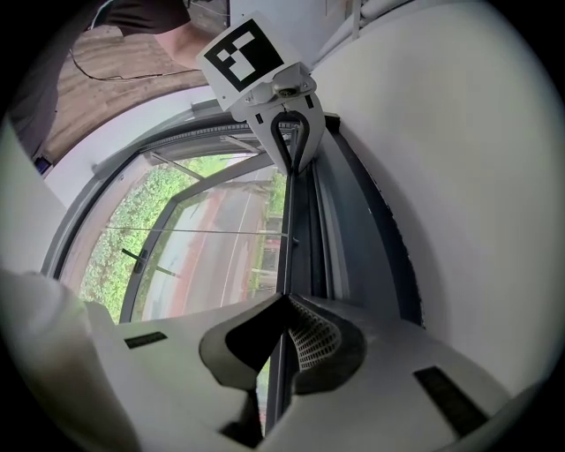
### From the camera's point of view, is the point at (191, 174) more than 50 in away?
nope

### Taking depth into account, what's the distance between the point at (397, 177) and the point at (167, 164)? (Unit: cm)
roughly 79.9 cm

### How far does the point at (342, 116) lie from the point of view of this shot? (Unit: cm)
roughly 31.5 cm

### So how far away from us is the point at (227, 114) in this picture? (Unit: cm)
roughly 34.4 cm

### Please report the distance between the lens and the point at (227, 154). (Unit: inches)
roughly 18.0 in

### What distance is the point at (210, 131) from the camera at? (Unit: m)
roughly 0.359 m

